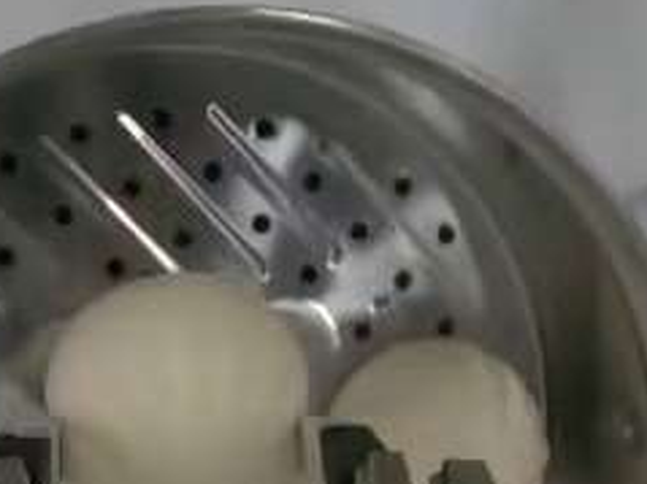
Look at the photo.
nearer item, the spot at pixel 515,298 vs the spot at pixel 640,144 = spot at pixel 515,298
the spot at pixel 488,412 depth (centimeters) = 30.7
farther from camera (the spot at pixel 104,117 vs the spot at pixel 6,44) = spot at pixel 6,44
